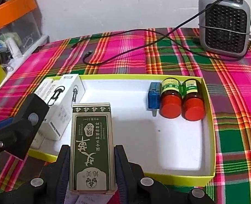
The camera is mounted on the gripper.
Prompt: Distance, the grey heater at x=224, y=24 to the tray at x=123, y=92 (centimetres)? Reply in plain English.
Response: Just about 25.7 centimeters.

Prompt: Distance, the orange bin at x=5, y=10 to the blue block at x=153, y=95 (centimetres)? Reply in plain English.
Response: Just about 54.6 centimeters.

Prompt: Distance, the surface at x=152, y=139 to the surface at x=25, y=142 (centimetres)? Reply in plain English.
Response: Just about 15.0 centimeters.

